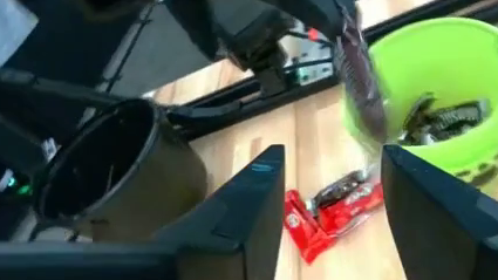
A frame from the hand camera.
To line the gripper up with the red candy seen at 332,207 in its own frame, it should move 1.6 cm right and 18.8 cm down.
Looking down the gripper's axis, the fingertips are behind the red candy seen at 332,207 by 23.9 cm.
